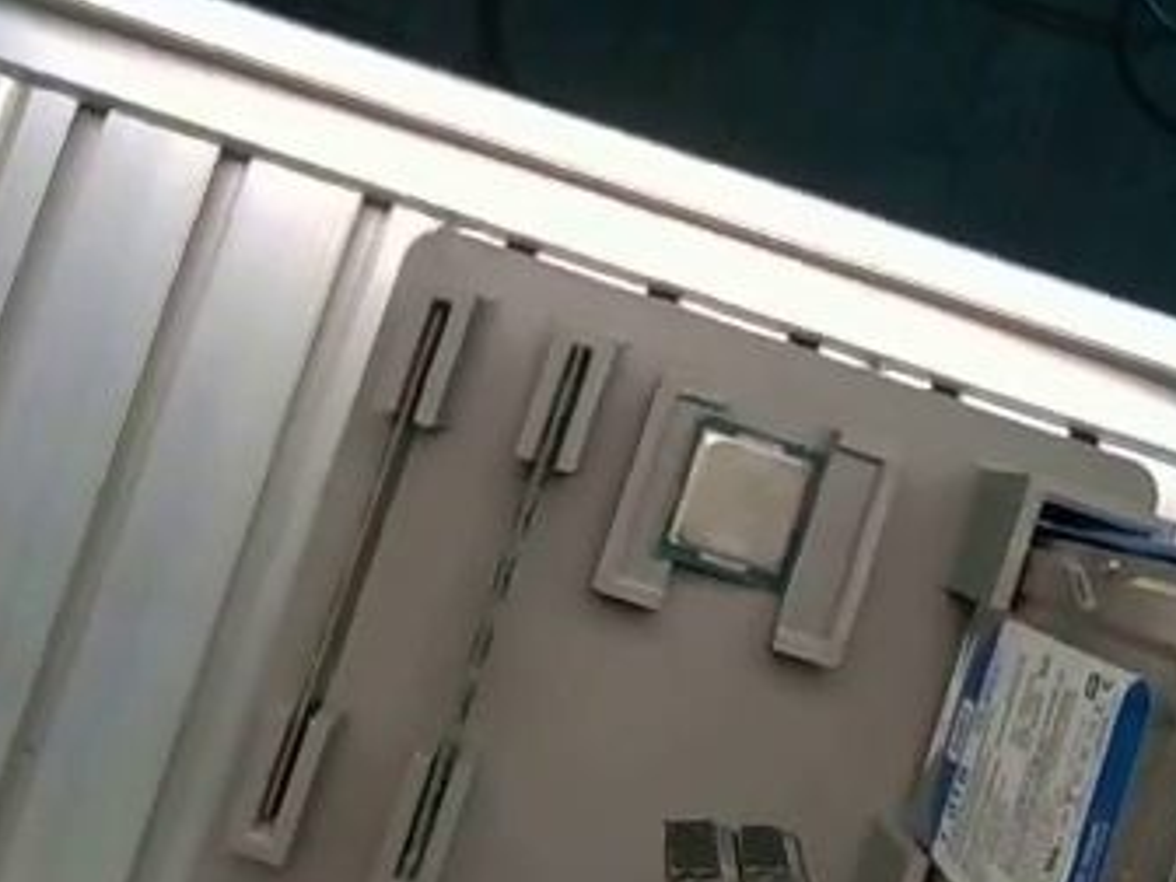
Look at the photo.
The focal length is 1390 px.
the holder tray depth estimate = 36 centimetres
gripper opening for the CPU chip = 3 centimetres
viewer distance to the memory sticks = 35 centimetres
closest between the CPU chip and the disk = the disk
